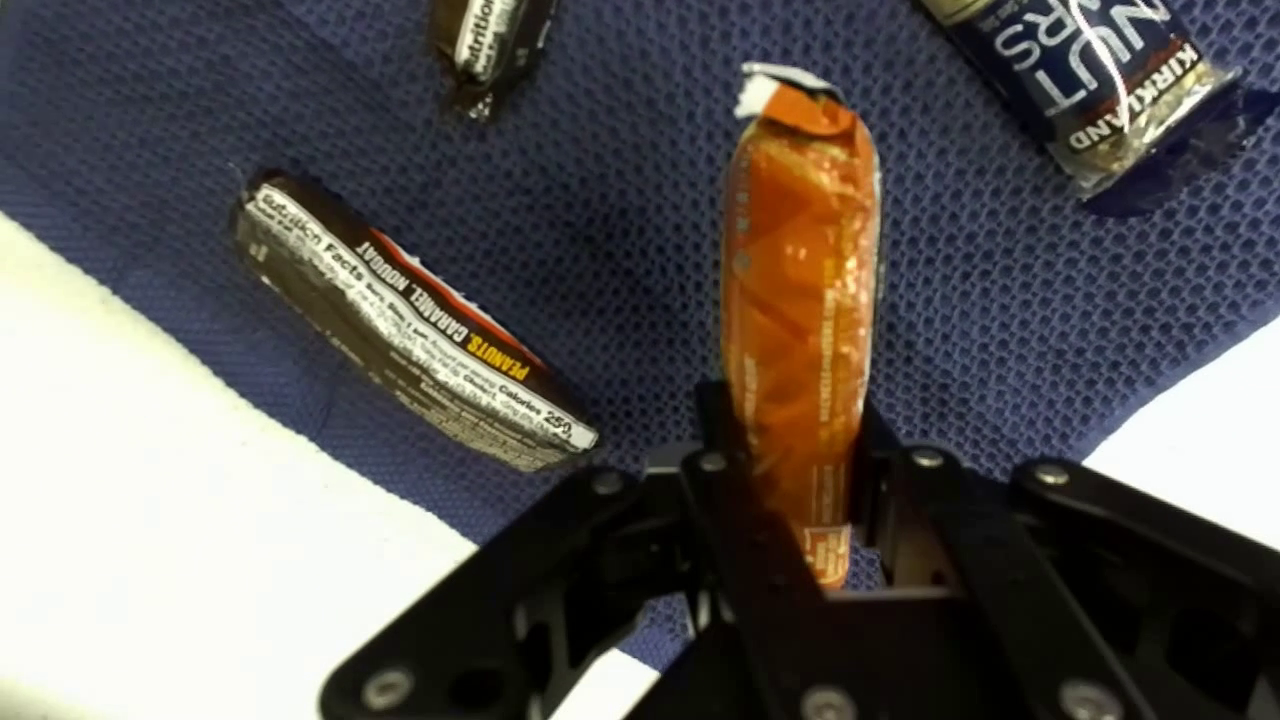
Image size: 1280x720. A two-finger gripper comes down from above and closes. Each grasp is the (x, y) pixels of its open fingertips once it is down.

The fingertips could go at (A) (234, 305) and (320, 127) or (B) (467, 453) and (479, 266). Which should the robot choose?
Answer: B

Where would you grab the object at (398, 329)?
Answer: [[378, 400], [484, 247]]

